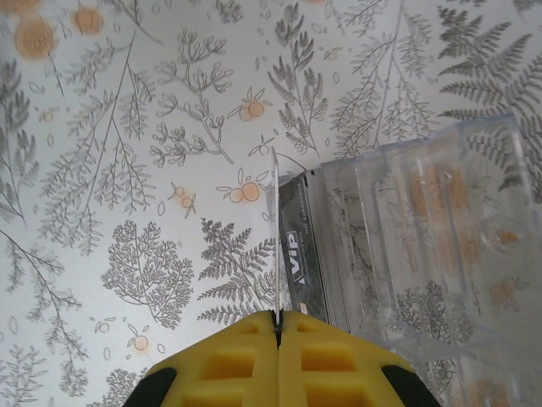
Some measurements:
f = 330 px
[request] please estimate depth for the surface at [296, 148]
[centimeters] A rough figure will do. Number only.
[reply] 23
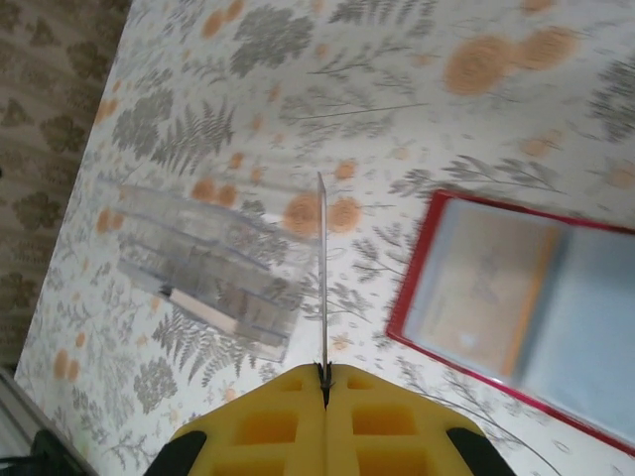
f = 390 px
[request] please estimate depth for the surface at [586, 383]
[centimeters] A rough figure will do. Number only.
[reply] 19
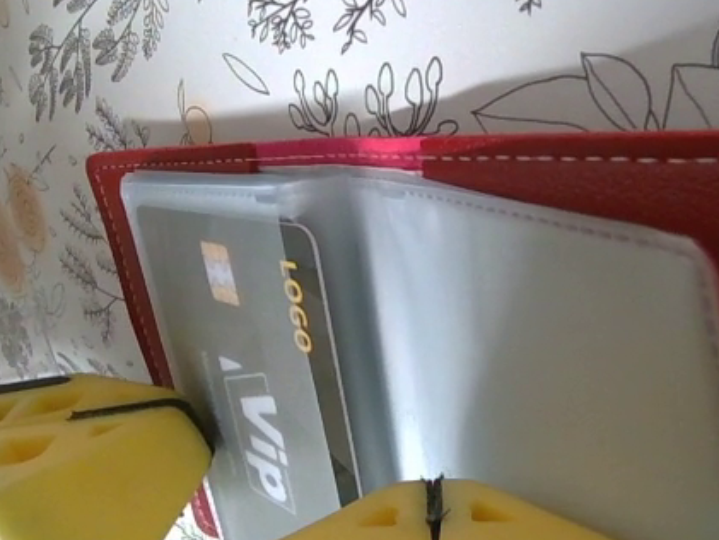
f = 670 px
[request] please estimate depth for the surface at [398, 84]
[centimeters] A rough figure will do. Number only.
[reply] 10
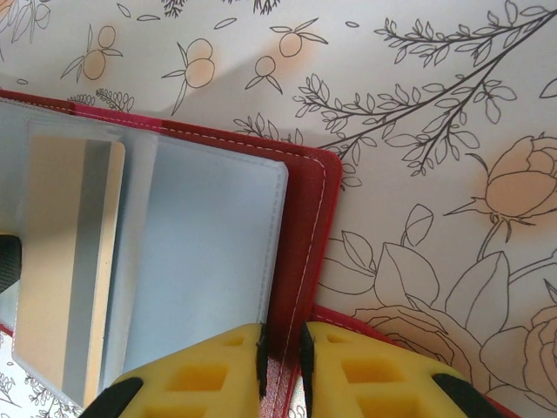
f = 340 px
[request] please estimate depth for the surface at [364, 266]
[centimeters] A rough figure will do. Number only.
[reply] 9
